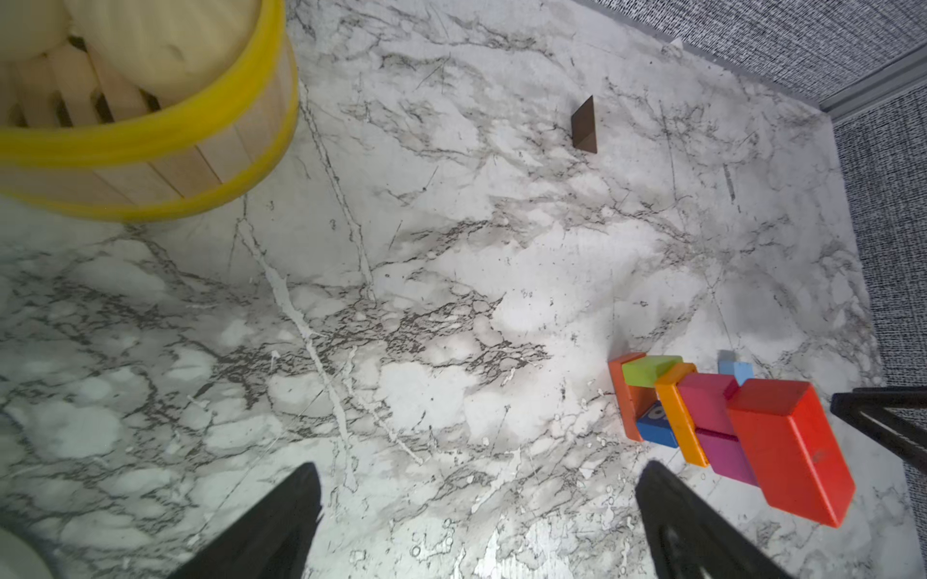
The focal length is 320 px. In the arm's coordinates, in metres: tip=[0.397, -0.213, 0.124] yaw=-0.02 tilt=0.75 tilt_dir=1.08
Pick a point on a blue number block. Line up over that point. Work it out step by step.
Blue number block: pixel (654, 429)
Where the gripper would land: (399, 420)
Error right in the image ≈ 0.179 m
Error up in the image ≈ -0.012 m
Image right, in the arm's axes = (cos(yaw), sin(yaw)) = (cos(-0.02), sin(-0.02)) = (1.000, -0.020)
Image up, in the arm's axes = (-sin(yaw), cos(yaw)) = (0.020, 1.000)
Move = error right * image right + error up * image up = 0.179 * (1.000, -0.020) + (-0.012) * (0.020, 1.000) = (0.179, -0.016) m
Goal = tip + move = (0.397, -0.213) + (0.179, -0.016) = (0.576, -0.229) m
Distance to move = sqrt(0.179^2 + (-0.016)^2) = 0.180 m
Lined up before moving (within 0.02 m)? 0.180 >= 0.02, so no
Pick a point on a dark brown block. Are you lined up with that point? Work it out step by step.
Dark brown block: pixel (584, 117)
Where the gripper would land: (399, 420)
Error right in the image ≈ 0.143 m
Error up in the image ≈ 0.224 m
Image right, in the arm's axes = (cos(yaw), sin(yaw)) = (cos(-0.02), sin(-0.02)) = (1.000, -0.020)
Image up, in the arm's axes = (-sin(yaw), cos(yaw)) = (0.020, 1.000)
Move = error right * image right + error up * image up = 0.143 * (1.000, -0.020) + 0.224 * (0.020, 1.000) = (0.147, 0.221) m
Goal = tip + move = (0.397, -0.213) + (0.147, 0.221) = (0.544, 0.008) m
Distance to move = sqrt(0.147^2 + 0.221^2) = 0.265 m
Lined up (within 0.02 m)? 0.265 >= 0.02, so no
